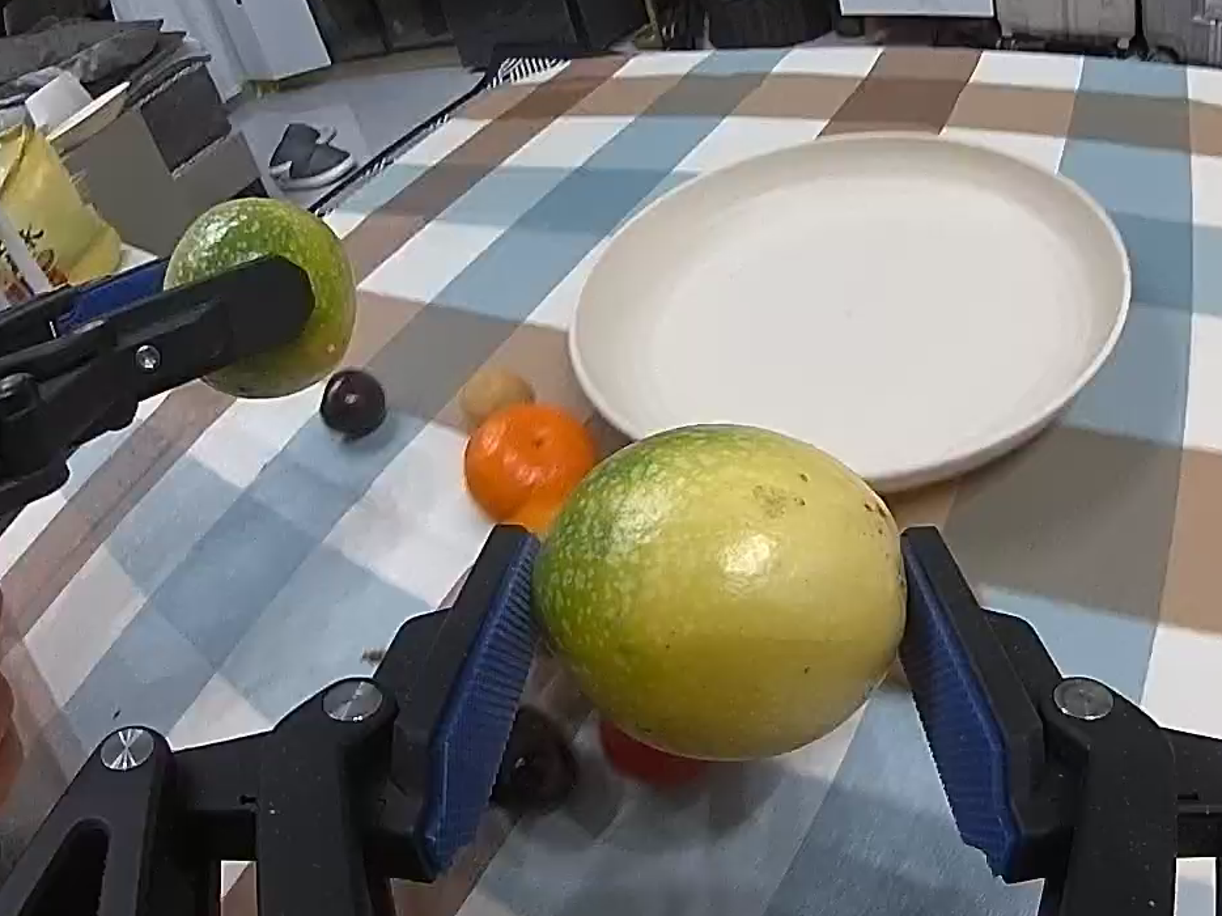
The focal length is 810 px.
The straight-line distance between the green fruit at 716,586 and the white plate at 898,302 is 23 centimeters.
Side to side, the width of the green fruit at 716,586 is about 5 centimeters.
